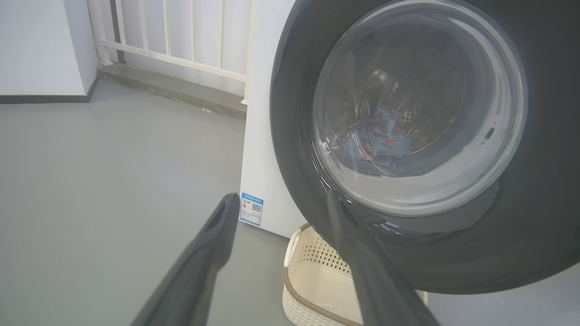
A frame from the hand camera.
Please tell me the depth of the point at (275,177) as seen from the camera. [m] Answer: Roughly 0.565 m.
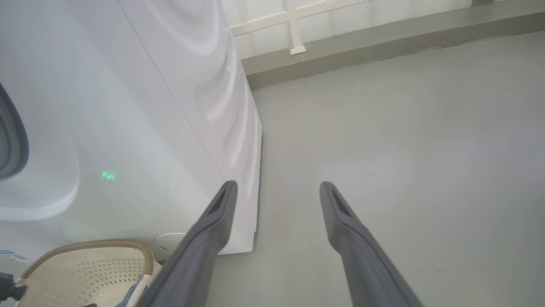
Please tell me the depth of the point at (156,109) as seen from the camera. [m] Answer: Roughly 0.199 m.
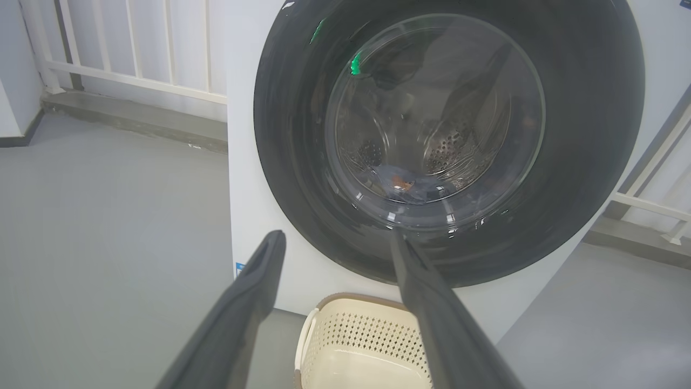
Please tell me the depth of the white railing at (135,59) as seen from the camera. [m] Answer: Roughly 1.053 m.
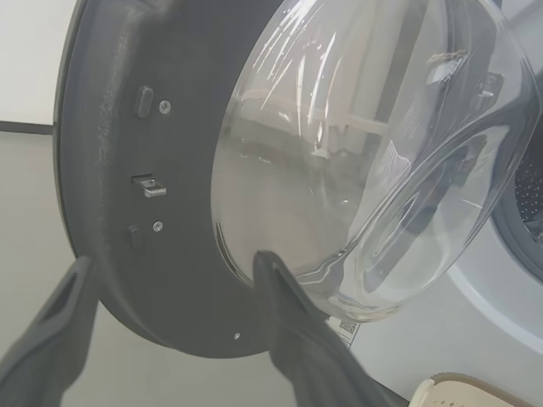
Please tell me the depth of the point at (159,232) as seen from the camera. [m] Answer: Roughly 0.230 m.
